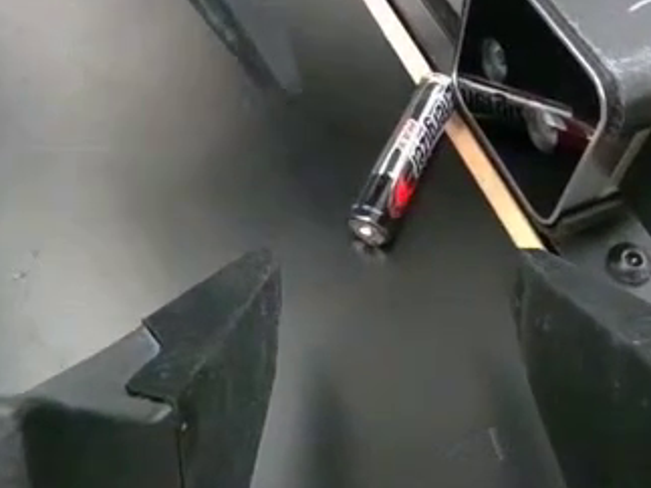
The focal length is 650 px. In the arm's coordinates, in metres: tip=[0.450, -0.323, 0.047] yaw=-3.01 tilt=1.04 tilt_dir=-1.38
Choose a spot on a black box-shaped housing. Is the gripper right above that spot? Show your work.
Black box-shaped housing: at (599, 61)
Going straight down, the gripper lands at: (407, 363)
Error right in the image ≈ 0.032 m
Error up in the image ≈ 0.018 m
Image right, in the arm's axes = (cos(yaw), sin(yaw)) = (cos(-3.01), sin(-3.01)) = (-0.991, -0.131)
Image up, in the arm's axes = (-sin(yaw), cos(yaw)) = (0.131, -0.991)
Move = error right * image right + error up * image up = 0.032 * (-0.991, -0.131) + 0.018 * (0.131, -0.991) = (-0.029, -0.022) m
New position = tip + move = (0.450, -0.323) + (-0.029, -0.022) = (0.421, -0.345) m
Length of the move = sqrt((-0.029)^2 + (-0.022)^2) = 0.036 m
Lined up (within 0.02 m)? 0.036 >= 0.02, so no
